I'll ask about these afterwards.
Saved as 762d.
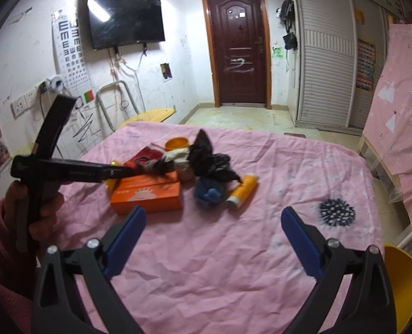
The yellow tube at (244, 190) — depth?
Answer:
0.187 m.
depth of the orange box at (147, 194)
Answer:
0.184 m.
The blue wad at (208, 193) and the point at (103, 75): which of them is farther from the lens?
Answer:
The point at (103, 75).
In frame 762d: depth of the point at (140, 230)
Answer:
0.093 m.
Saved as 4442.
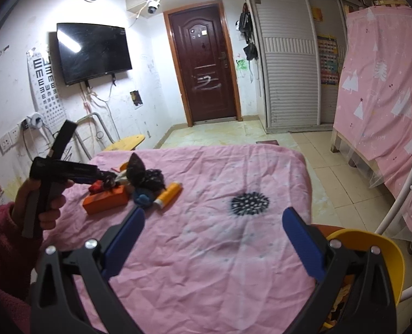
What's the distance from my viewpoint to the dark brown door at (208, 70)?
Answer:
2.260 m.
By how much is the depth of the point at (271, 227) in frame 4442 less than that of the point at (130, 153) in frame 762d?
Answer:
0.134 m.
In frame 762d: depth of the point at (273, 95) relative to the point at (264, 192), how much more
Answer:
2.045 m.
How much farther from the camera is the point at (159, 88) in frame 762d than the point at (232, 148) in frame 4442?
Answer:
1.255 m.
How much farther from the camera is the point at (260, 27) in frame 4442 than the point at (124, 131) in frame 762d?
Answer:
0.898 m.
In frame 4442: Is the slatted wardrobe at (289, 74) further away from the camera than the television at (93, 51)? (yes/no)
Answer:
Yes.
